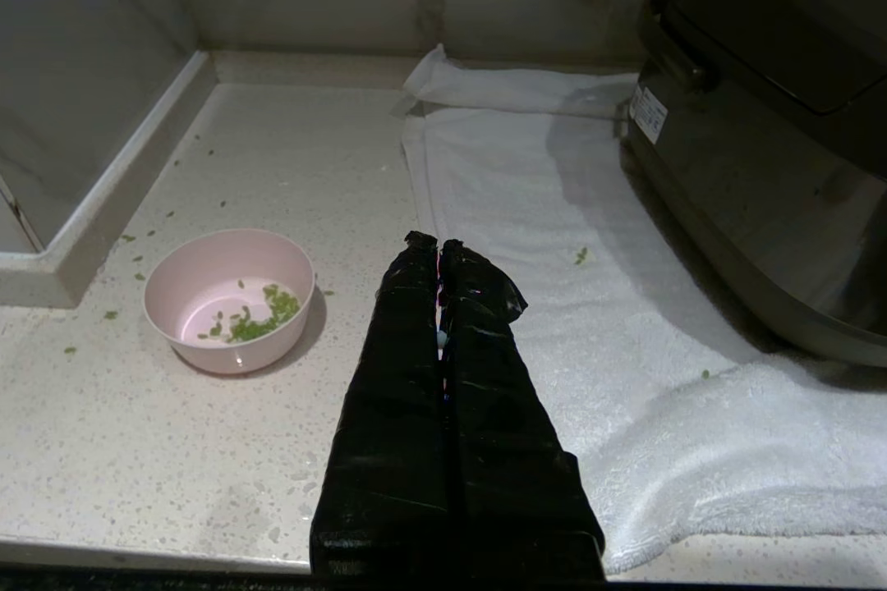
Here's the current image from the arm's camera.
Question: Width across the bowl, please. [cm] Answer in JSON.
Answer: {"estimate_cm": 11.6}

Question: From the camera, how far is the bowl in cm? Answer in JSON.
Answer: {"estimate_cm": 42.3}

